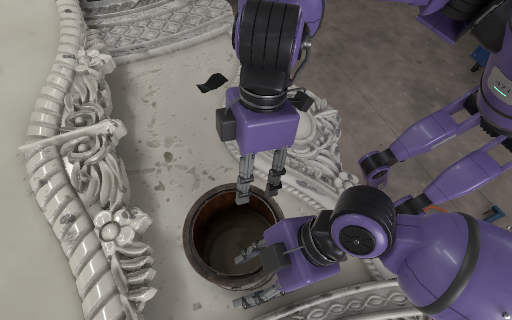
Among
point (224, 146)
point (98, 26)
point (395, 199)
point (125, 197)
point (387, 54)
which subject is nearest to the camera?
point (125, 197)

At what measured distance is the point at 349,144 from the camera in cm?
170.9

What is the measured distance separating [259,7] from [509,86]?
65.1 cm

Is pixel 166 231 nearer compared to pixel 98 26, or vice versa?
pixel 166 231

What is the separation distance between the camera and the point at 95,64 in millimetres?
812

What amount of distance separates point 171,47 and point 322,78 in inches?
50.48

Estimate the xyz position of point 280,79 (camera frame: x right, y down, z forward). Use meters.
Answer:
(0.029, -0.094, 0.317)

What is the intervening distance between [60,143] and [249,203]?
49.4 centimetres

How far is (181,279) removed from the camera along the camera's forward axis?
635 millimetres

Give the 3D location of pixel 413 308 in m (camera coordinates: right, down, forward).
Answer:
(0.342, 0.323, 0.591)

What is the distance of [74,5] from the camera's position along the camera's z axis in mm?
971

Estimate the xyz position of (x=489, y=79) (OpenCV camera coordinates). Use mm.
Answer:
(573, -198, 667)

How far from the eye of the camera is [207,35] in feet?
3.503

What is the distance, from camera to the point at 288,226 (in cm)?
37.5

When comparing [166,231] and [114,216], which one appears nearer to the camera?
[114,216]

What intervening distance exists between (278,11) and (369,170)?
0.929 meters

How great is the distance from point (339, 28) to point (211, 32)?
165.4 centimetres

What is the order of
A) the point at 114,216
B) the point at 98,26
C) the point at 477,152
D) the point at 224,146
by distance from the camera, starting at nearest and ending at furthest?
the point at 114,216
the point at 224,146
the point at 477,152
the point at 98,26

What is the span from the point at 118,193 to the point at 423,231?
574 mm

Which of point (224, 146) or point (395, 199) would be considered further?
point (395, 199)

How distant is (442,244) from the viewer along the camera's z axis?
0.270 m

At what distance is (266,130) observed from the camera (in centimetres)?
34.6

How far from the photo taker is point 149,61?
1.015 m
